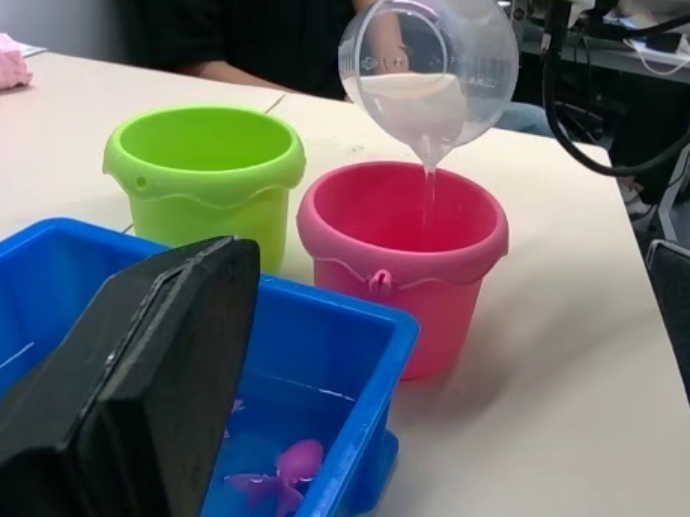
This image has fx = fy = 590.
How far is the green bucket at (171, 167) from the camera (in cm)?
32.5
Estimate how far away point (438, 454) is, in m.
0.293
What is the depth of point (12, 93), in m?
0.630
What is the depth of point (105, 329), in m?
0.064
